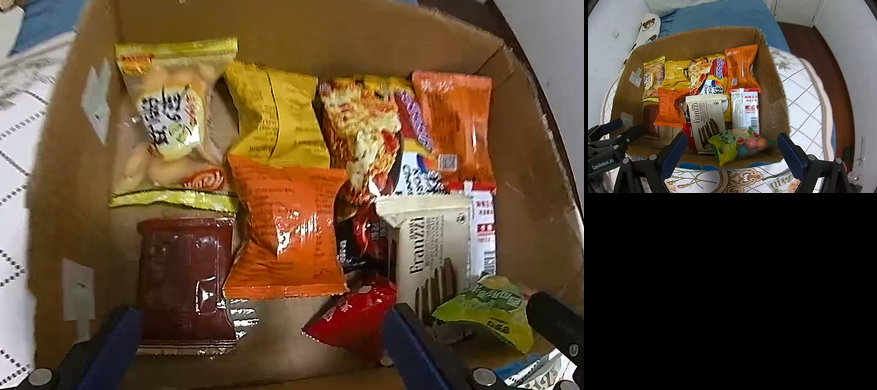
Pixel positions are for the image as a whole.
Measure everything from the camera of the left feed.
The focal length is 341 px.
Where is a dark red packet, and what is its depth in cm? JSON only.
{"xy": [184, 285], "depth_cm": 20.0}
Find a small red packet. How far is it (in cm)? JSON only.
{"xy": [354, 315], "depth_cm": 20.0}
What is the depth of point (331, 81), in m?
0.259
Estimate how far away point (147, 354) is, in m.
0.192
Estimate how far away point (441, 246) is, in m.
0.201
